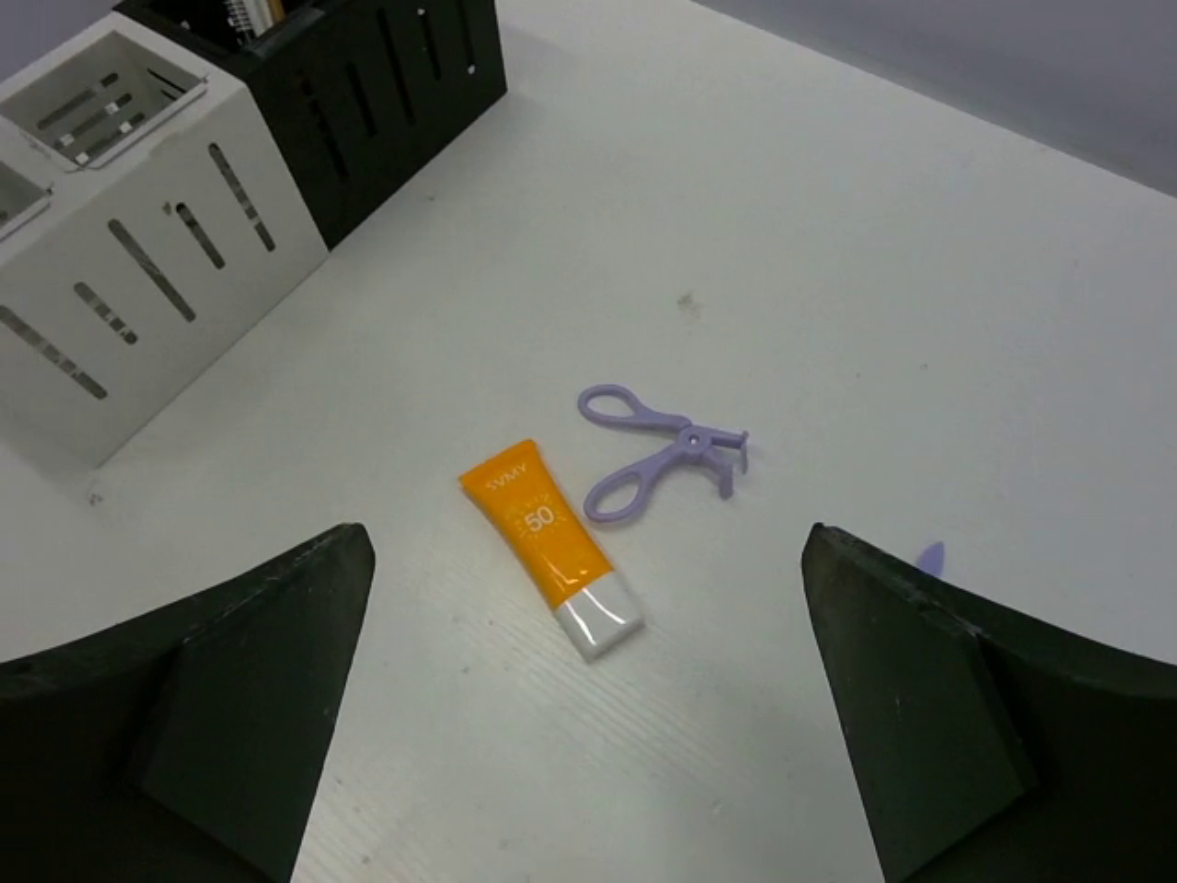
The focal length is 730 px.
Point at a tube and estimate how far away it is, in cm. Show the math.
Pixel: (512, 488)
Opposite edges: (494, 459), (614, 644)
Apparent size = √((614 - 494)² + (644 - 459)²) = 221 px
Actual size ≈ 11.3 cm
Distance from the camera = focal length × actual size / apparent size = 730 × 11.3 / 221 = 37.3 cm
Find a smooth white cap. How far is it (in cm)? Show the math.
Pixel: (598, 617)
Opposite edges: (571, 636), (631, 594)
Apparent size = √((631 - 571)² + (636 - 594)²) = 73 px
Actual size ≈ 3.5 cm
Distance from the camera = focal length × actual size / apparent size = 730 × 3.5 / 73 = 35.0 cm
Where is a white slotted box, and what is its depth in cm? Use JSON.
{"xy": [157, 229], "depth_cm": 35.9}
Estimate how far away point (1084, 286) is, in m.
0.43
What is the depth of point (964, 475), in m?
0.38
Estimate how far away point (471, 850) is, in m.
0.31
